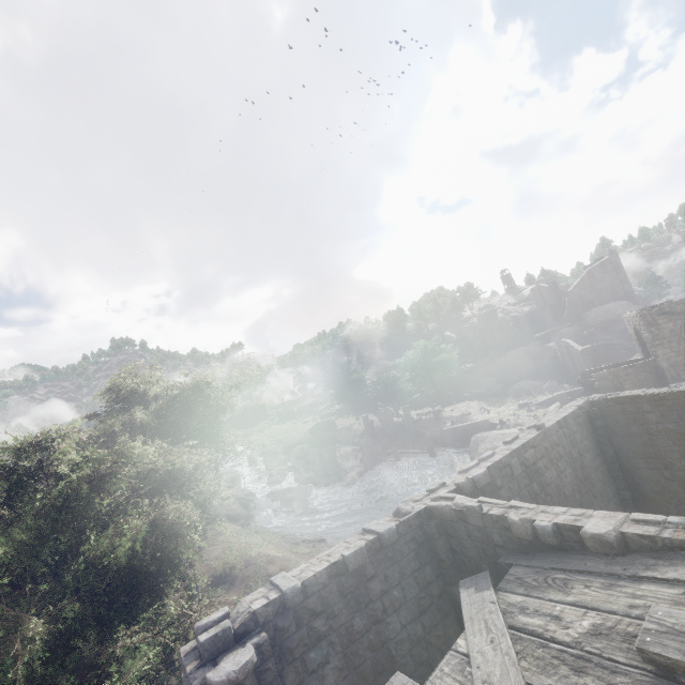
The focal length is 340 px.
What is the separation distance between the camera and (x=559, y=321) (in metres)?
68.5

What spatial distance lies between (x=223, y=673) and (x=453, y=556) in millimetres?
5574

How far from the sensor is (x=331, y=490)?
4675 centimetres

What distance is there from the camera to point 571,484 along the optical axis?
12.1 m

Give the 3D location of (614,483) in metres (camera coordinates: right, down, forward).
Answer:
(10.81, 5.58, 13.59)

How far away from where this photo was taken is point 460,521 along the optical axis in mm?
8117

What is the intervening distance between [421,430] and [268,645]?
45.5m

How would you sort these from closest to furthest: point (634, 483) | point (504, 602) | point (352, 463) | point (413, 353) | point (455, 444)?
point (504, 602)
point (634, 483)
point (455, 444)
point (352, 463)
point (413, 353)

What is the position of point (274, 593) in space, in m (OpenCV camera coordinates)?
(-1.33, 4.92, 6.71)

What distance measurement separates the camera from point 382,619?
7.46m

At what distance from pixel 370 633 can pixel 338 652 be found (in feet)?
2.59

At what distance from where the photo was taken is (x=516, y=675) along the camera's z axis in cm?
431

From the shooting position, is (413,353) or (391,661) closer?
(391,661)

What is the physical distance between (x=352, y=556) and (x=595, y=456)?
1130 centimetres

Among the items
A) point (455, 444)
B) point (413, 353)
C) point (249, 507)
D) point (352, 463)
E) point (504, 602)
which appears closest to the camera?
point (504, 602)

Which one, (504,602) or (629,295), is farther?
(629,295)

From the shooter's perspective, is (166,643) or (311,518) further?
(311,518)

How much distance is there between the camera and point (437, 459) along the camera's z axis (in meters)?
43.2

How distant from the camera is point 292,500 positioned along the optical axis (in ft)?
135

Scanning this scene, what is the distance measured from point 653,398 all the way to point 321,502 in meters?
37.3

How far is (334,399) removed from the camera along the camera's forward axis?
224 ft

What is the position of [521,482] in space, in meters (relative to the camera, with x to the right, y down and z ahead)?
(5.66, 4.41, 10.82)

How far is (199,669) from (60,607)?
4.04m
